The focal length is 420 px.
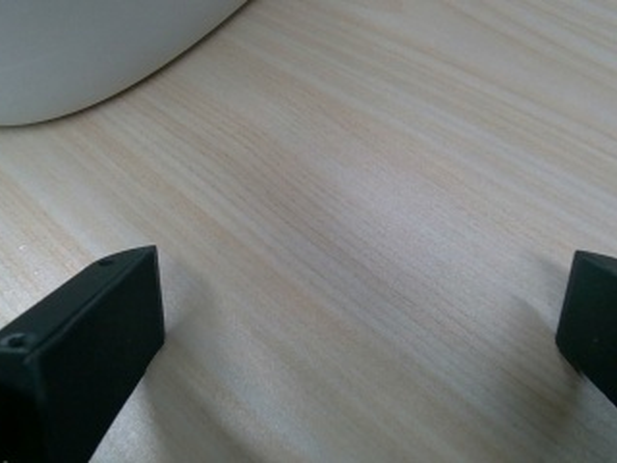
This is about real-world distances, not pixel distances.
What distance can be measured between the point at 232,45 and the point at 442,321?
111 mm

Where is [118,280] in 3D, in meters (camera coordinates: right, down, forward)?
(-0.032, 0.008, 0.071)

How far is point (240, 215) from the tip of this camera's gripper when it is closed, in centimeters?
3.1

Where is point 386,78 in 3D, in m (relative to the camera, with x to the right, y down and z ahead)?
(0.025, -0.049, 0.134)

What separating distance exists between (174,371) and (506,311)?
0.079 metres

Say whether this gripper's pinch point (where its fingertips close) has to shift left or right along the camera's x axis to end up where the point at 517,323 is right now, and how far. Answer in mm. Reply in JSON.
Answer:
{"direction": "right", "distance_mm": 38}

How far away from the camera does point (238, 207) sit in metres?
0.114

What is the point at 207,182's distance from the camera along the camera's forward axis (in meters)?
0.118

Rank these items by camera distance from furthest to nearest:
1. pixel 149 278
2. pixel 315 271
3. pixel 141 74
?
pixel 141 74
pixel 315 271
pixel 149 278

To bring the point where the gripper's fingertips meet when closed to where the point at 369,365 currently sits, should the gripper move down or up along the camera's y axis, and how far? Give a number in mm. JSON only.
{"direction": "down", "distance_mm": 24}

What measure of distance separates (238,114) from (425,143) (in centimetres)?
5.7

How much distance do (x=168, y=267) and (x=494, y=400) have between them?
83 millimetres

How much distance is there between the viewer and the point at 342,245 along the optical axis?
10.8 centimetres

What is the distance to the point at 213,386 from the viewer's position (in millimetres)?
93

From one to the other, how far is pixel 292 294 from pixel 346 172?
38 mm

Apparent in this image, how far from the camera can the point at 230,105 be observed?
0.427 ft

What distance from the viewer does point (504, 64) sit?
13.6 centimetres

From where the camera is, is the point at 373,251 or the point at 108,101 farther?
the point at 108,101

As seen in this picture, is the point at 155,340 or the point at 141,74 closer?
the point at 155,340

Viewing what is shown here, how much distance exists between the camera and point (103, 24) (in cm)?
10.9

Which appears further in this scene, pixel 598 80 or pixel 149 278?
pixel 598 80

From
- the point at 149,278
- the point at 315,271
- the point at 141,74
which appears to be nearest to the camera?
the point at 149,278

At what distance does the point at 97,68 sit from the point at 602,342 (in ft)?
0.448

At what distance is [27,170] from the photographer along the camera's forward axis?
121 mm

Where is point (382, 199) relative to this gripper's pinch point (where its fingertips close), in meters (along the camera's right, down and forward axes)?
(0.009, -0.015, 0.002)

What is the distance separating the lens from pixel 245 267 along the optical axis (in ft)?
0.347

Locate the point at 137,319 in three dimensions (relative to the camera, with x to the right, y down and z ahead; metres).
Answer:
(-0.031, 0.016, 0.076)
